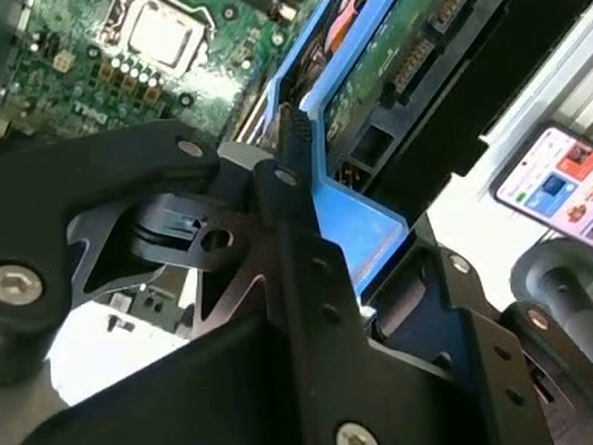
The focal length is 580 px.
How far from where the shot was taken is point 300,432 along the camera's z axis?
6.3 cm

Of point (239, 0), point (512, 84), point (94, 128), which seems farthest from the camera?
point (94, 128)

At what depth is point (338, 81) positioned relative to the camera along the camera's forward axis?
152 millimetres

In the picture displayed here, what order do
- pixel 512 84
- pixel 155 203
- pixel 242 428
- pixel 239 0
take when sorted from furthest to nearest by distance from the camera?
1. pixel 239 0
2. pixel 512 84
3. pixel 155 203
4. pixel 242 428

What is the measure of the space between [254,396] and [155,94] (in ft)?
1.27

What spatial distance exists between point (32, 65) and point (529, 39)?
1.323 ft

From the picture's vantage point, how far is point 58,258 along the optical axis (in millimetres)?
72

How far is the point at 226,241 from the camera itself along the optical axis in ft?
0.36

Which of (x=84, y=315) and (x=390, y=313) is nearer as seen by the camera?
(x=390, y=313)

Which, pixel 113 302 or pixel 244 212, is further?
pixel 113 302

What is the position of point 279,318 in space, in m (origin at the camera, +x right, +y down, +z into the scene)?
(-0.002, 0.013, 0.080)

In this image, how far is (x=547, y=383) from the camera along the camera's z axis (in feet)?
0.35

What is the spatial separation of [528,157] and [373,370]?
42.5cm

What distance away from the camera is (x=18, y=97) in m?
0.44

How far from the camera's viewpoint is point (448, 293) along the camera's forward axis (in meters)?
0.11

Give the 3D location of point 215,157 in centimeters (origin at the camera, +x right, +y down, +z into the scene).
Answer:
(-1.6, -1.3, 11.0)

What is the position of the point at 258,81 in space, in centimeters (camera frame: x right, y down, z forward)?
(-2.7, -10.0, 40.7)

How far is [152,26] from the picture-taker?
0.40 m

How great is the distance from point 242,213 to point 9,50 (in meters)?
0.39

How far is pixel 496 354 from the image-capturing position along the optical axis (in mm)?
93

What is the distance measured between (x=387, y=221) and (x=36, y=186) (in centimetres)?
7.4

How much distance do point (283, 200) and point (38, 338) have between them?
5.4 cm

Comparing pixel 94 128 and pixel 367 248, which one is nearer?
pixel 367 248
